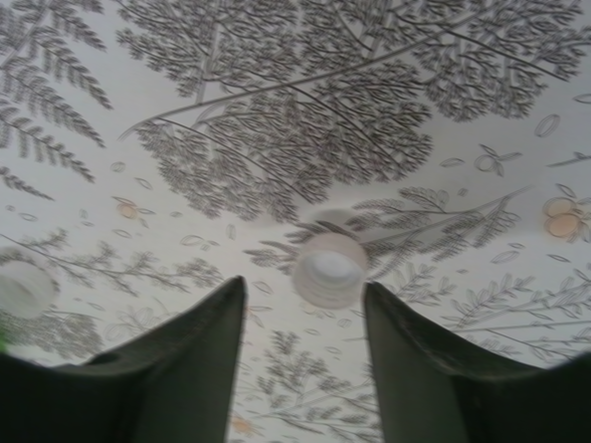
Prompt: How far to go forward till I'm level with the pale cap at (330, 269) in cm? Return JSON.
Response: {"estimate_cm": 1.2}

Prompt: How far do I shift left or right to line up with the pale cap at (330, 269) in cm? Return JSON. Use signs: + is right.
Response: {"right_cm": 1.1}

